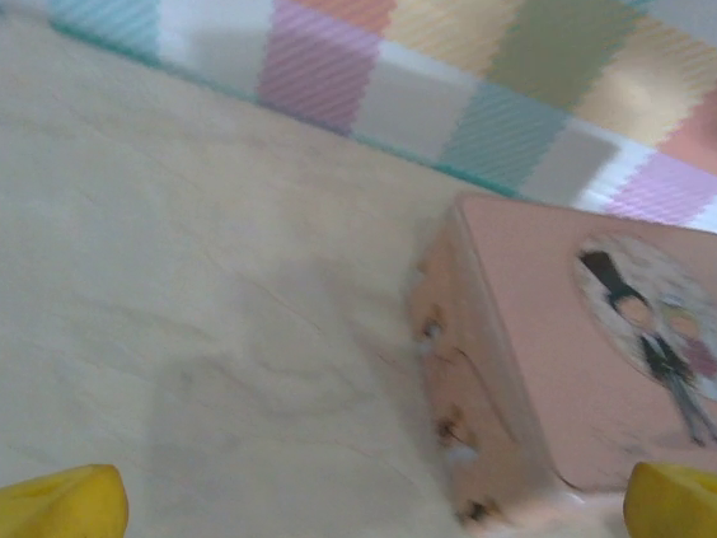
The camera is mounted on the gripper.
hmm, the pink tin at column 596, row 345... left of my hand or right?
right
how far ahead along the gripper direction is the pink tin at column 596, row 345
No need to be exact.
about 15 cm
